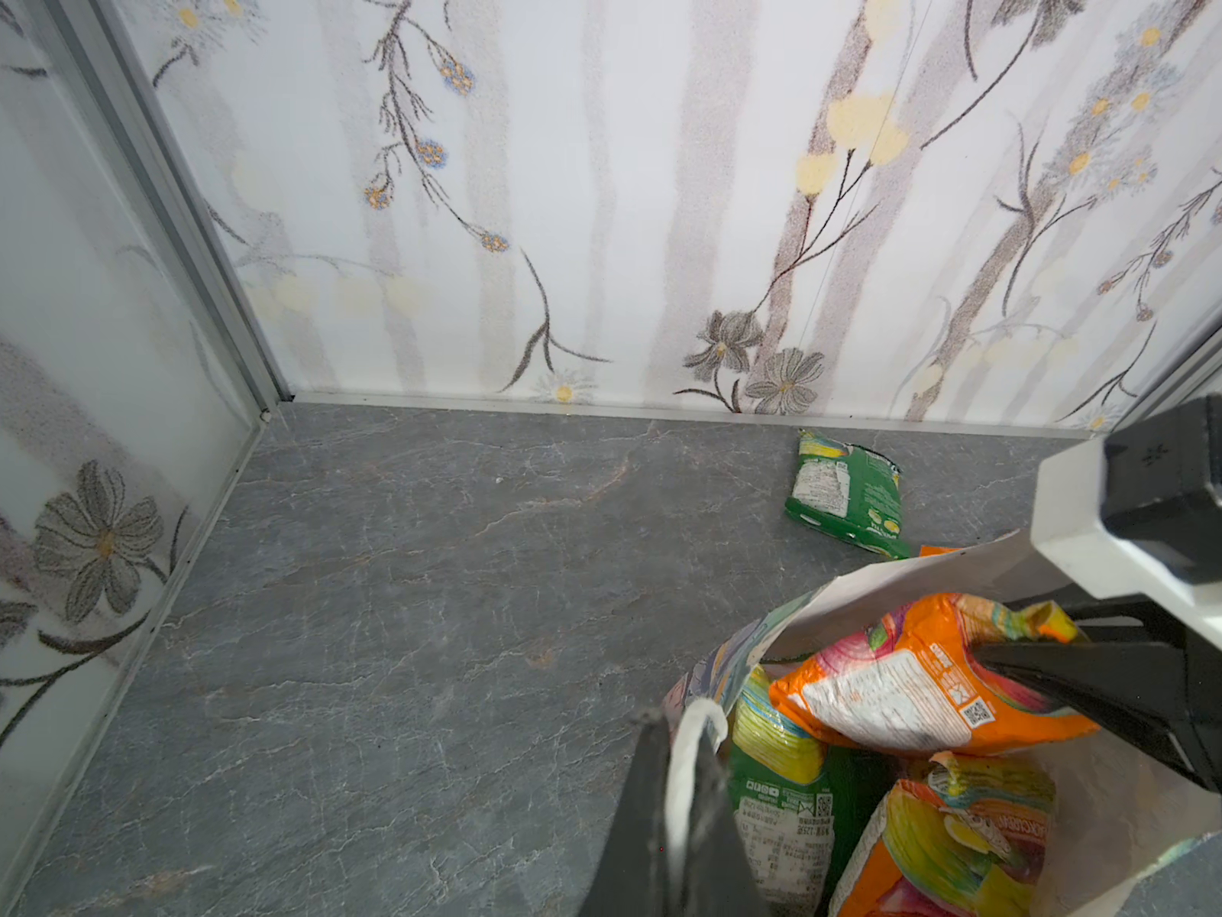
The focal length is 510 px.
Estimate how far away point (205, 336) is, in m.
0.469
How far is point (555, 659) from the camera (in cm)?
42.2
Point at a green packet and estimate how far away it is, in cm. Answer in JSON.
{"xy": [848, 479], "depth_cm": 56.4}
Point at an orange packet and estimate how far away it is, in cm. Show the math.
Location: (893, 689)
Edges: (932, 752), (935, 594)
Apparent size = sqrt((935 - 932)**2 + (752 - 594)**2) = 158 px
True size ~ 7.2 cm
Depth = focal length * true size / apparent size = 510 * 7.2 / 158 = 23.2 cm
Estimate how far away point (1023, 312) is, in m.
0.652
